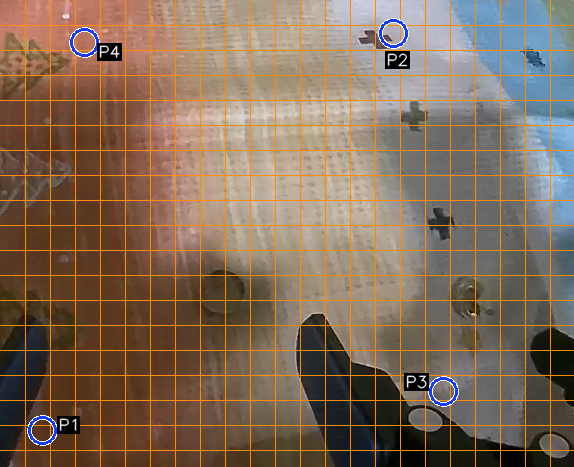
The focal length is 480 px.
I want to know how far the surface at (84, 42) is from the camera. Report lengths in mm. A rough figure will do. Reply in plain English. Looks like 209 mm.
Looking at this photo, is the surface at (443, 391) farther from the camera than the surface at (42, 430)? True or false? true
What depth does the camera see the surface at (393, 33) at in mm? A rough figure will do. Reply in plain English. Around 264 mm.
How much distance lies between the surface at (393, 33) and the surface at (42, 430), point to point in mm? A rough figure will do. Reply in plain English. Around 269 mm, point to point.
